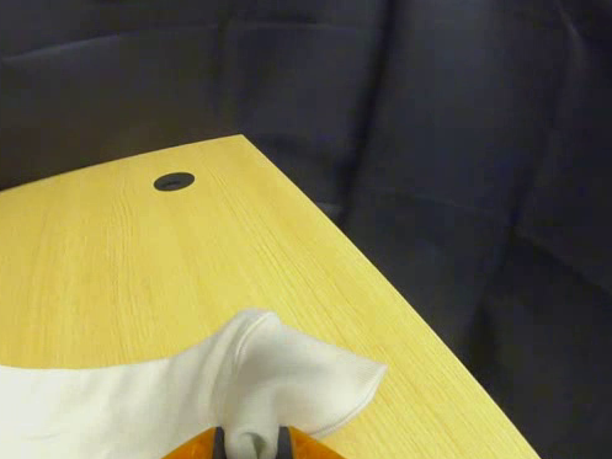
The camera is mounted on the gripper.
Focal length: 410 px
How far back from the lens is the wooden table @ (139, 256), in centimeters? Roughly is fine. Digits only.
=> 35
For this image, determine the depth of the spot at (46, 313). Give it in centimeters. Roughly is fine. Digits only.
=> 27
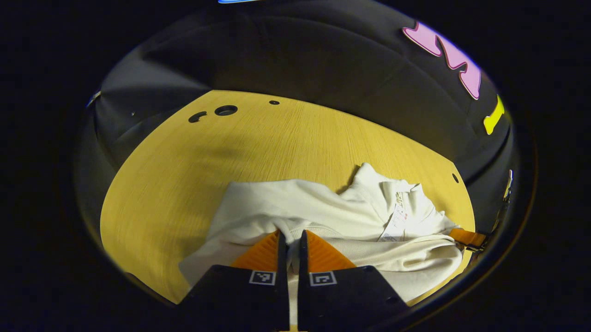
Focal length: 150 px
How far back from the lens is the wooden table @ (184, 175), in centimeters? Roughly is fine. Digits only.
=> 17
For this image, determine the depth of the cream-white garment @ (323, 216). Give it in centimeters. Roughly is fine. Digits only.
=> 16
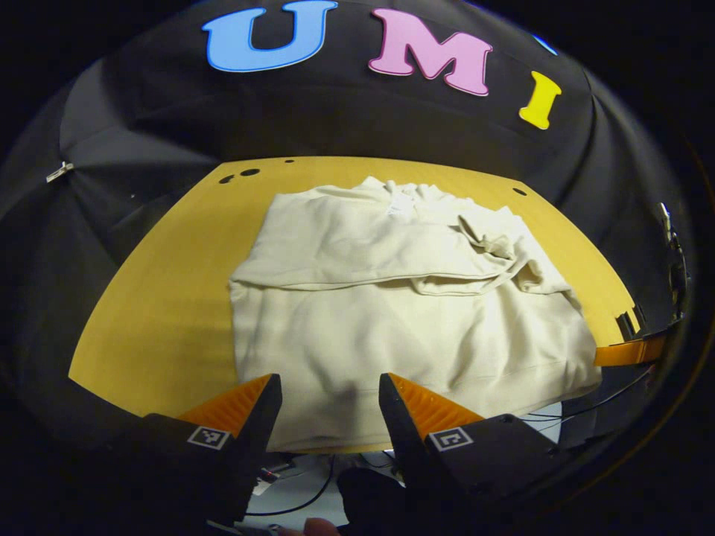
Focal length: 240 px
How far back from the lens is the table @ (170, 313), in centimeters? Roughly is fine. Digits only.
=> 21
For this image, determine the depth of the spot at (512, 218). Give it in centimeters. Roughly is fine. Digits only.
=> 39
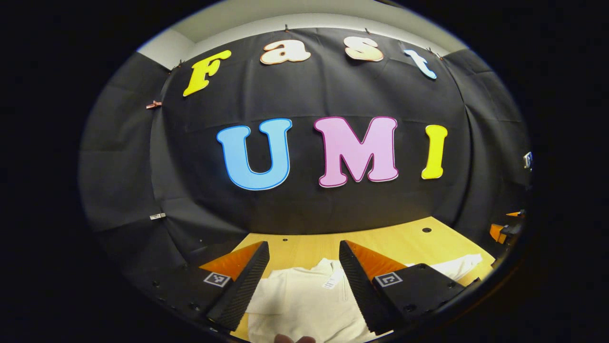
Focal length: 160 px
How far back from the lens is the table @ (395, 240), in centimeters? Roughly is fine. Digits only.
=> 54
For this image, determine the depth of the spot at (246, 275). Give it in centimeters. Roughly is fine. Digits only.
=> 8
